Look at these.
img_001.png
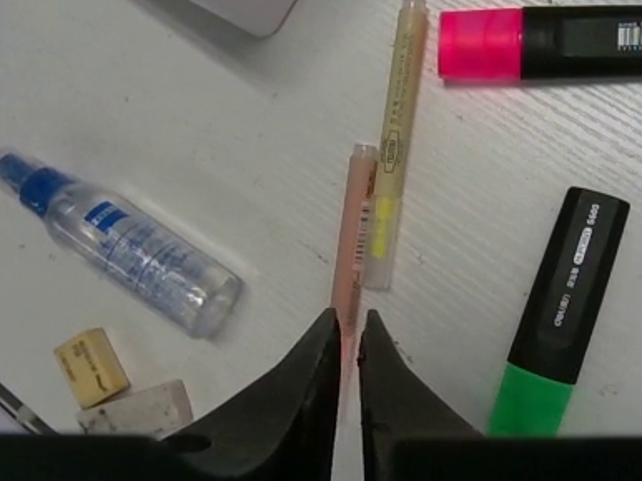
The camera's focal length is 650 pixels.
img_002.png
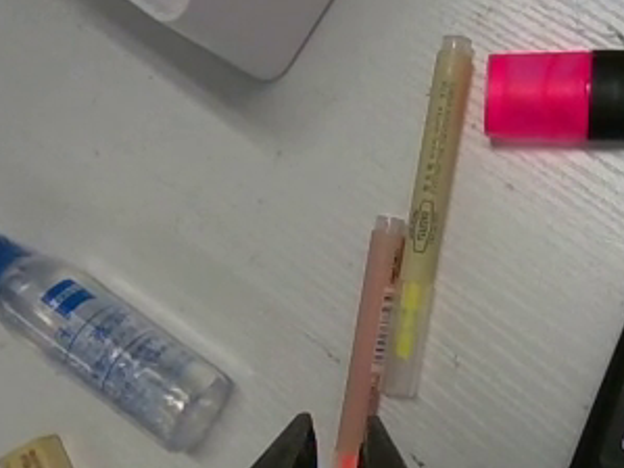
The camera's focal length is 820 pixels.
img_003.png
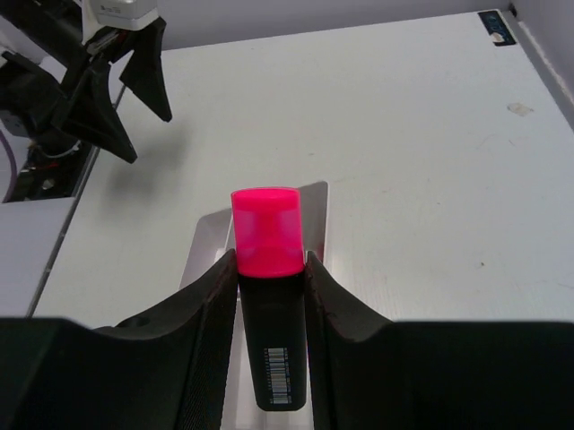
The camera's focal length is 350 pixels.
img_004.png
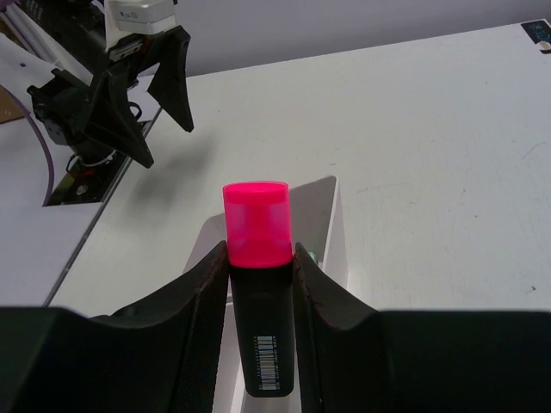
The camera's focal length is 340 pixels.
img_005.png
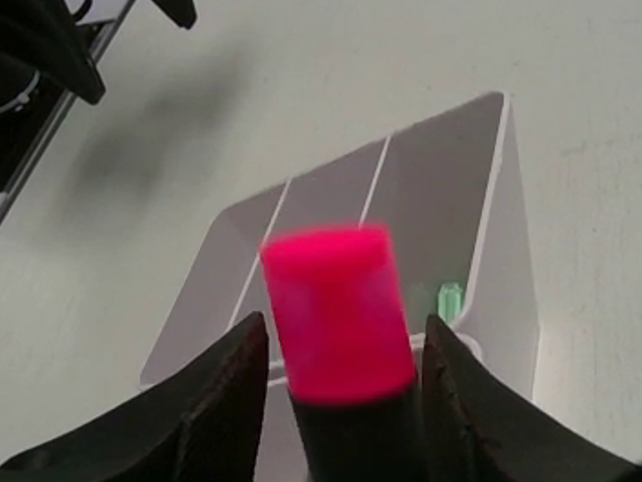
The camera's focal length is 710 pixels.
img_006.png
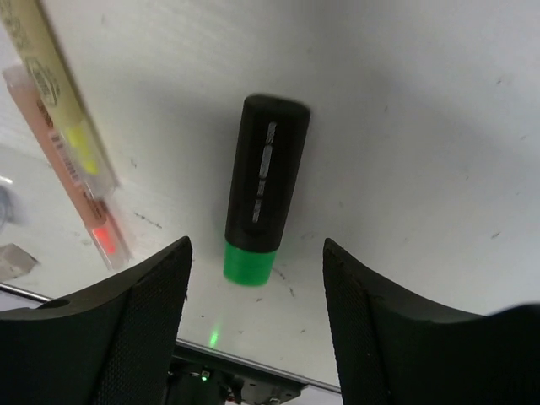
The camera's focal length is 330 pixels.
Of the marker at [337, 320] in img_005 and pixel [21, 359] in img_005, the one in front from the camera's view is the marker at [337, 320] in img_005.
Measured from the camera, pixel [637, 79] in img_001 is 240mm away.
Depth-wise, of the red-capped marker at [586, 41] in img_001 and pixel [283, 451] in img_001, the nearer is pixel [283, 451] in img_001.
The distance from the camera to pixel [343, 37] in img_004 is 674mm.
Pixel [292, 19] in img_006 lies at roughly 101mm from the camera.
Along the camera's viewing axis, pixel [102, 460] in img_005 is 76mm out.
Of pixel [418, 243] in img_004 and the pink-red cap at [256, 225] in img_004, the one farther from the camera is pixel [418, 243] in img_004.
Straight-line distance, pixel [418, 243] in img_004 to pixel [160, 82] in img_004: 365mm.
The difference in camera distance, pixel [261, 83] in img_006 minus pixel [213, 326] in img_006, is -146mm.
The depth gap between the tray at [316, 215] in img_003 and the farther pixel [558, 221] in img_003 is 57mm.
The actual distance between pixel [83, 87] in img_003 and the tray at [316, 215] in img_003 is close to 261mm.
